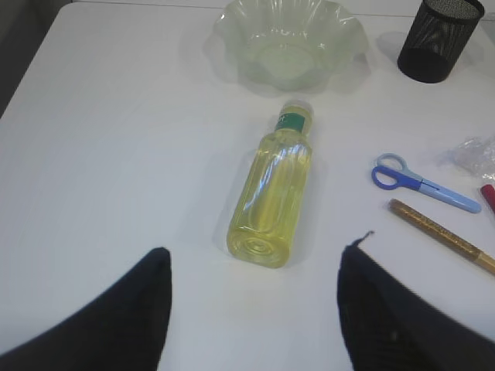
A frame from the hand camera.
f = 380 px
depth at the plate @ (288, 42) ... 61 cm
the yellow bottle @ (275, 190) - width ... 6 cm
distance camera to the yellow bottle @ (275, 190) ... 37 cm
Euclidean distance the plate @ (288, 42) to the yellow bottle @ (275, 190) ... 34 cm
